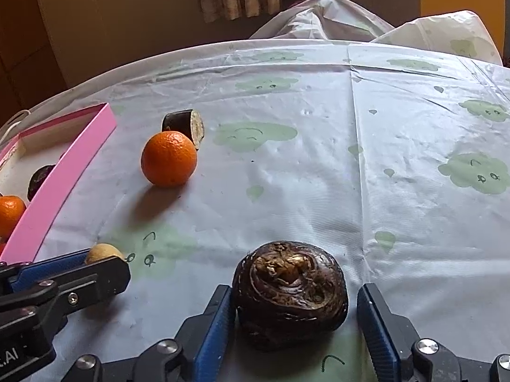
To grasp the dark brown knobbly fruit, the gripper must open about 4.4 centimetres.
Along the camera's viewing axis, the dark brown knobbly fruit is 10.2 centimetres out.
